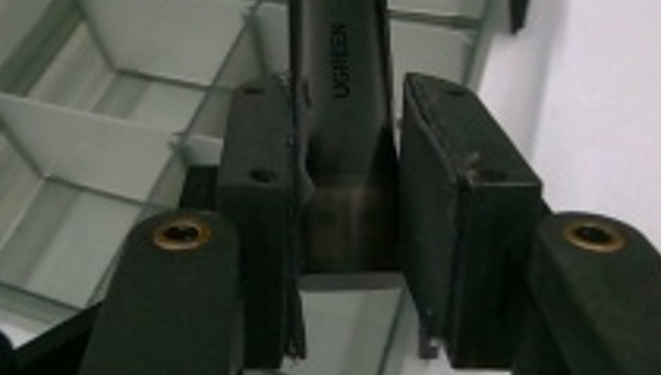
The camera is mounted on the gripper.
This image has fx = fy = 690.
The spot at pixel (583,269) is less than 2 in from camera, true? No
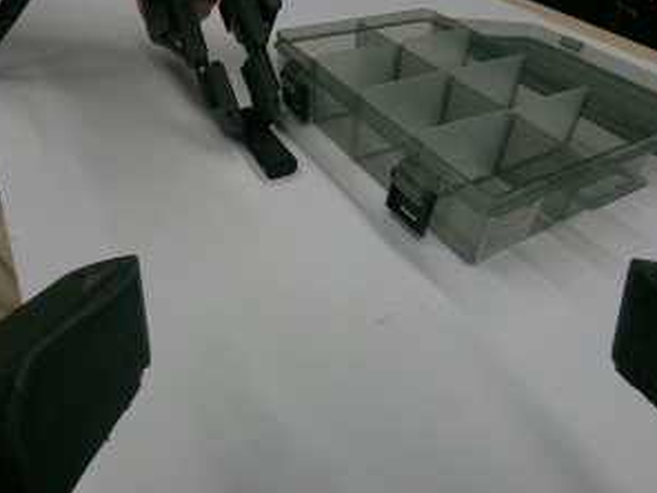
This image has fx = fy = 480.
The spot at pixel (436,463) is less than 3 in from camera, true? No
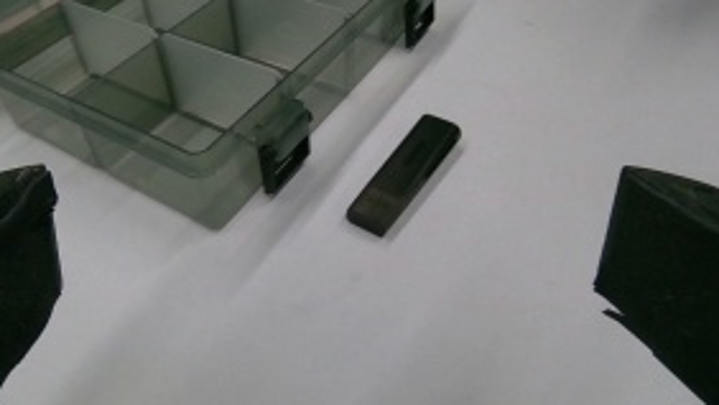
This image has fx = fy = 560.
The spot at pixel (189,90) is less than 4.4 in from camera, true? No
